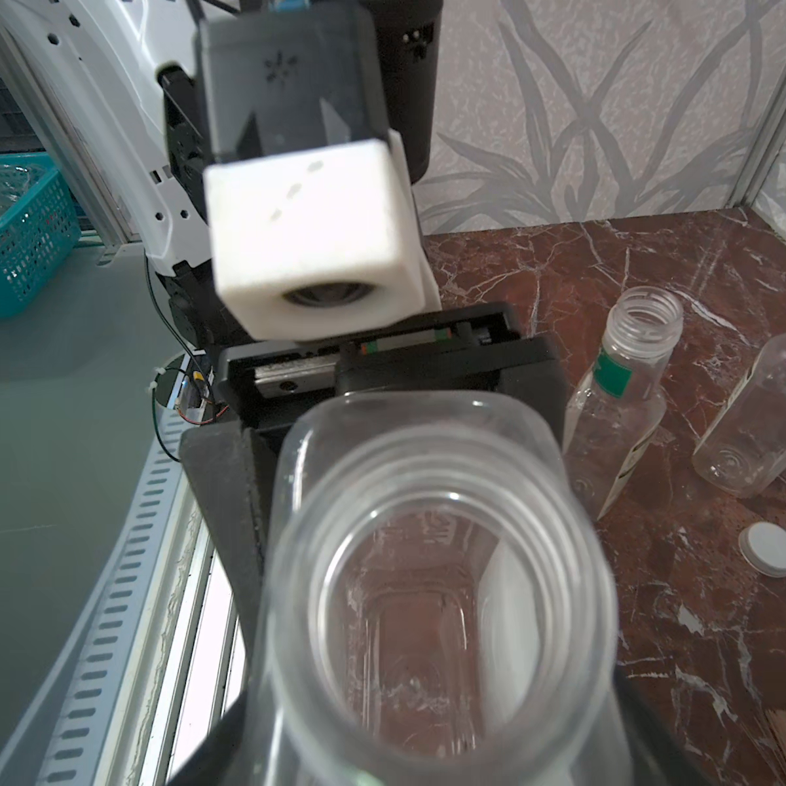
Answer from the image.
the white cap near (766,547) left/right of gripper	Right.
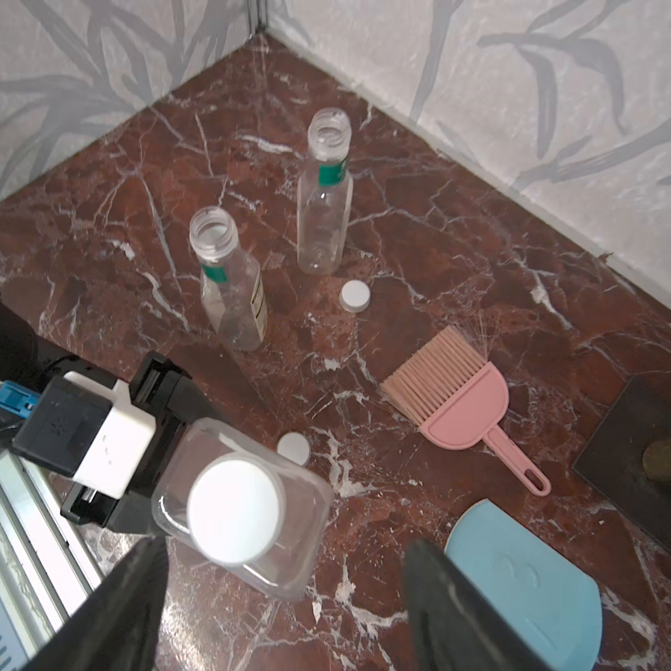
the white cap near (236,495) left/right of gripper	Left.
